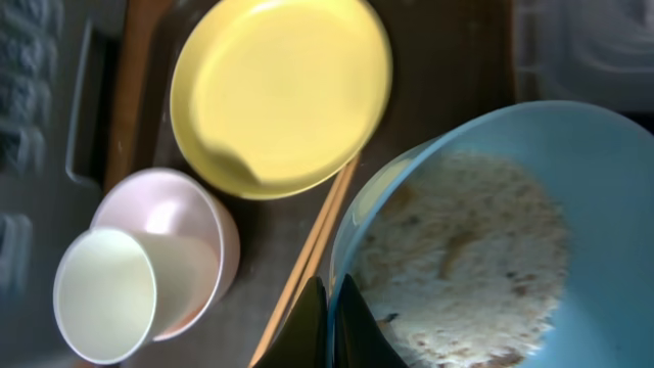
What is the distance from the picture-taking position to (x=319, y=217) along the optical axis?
10.10 inches

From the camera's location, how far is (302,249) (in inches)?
10.10

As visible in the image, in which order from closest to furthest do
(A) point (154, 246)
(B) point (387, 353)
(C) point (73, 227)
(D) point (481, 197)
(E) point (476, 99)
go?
(B) point (387, 353)
(D) point (481, 197)
(A) point (154, 246)
(E) point (476, 99)
(C) point (73, 227)

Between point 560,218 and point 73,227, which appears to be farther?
point 73,227

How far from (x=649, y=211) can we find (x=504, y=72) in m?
0.152

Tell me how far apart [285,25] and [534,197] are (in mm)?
236

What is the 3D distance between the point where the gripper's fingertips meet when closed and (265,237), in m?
0.178

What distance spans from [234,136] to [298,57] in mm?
84

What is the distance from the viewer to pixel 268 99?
0.276 m

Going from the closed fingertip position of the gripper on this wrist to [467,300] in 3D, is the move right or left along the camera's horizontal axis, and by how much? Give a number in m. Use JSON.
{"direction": "right", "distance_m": 0.056}

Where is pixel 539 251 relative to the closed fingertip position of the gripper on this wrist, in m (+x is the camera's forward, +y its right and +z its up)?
(0.034, 0.084, 0.008)

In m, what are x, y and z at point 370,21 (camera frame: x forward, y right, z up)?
(0.248, 0.035, 0.121)

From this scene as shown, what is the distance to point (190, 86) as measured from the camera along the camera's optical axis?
0.946 ft

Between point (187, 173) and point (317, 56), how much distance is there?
151 mm

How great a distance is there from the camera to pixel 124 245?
0.711 ft

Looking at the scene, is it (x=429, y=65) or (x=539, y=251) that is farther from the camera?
(x=429, y=65)

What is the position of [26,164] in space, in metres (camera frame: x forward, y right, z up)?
(0.259, -0.235, 0.015)

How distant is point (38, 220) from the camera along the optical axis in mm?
265

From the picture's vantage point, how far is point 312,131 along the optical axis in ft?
0.862

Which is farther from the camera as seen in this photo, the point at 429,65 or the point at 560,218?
the point at 429,65

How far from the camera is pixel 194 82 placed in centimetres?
28.9

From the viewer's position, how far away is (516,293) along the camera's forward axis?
0.426 ft

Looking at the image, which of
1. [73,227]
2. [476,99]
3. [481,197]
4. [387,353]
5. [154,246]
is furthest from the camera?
[73,227]

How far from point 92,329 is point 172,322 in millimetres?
49

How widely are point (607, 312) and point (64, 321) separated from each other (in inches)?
11.02

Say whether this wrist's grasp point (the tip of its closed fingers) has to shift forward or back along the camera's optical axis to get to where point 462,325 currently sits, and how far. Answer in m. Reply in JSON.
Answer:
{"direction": "forward", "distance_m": 0.033}

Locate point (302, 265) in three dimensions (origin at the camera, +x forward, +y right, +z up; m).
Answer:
(0.255, -0.016, -0.063)
